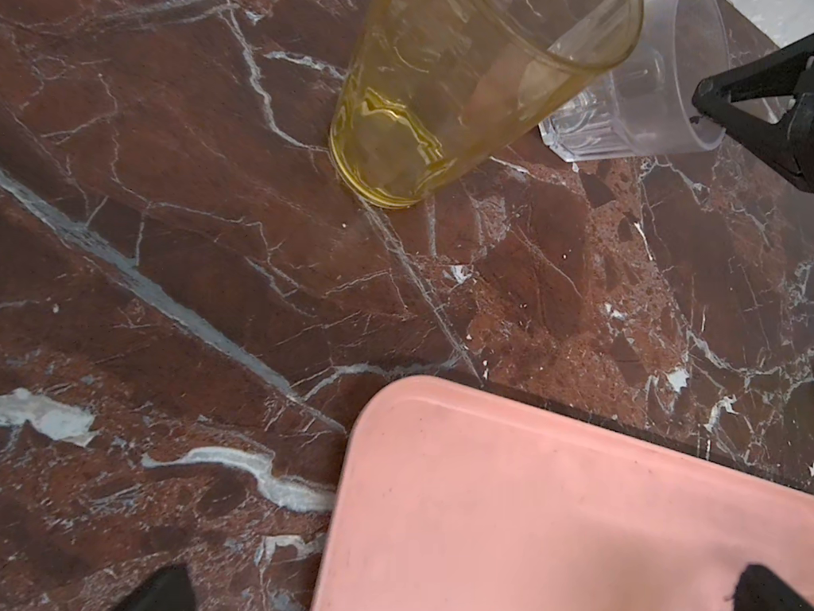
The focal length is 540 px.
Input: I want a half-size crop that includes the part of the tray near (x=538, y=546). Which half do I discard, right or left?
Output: Left.
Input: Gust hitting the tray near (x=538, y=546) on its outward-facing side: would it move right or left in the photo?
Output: Left.
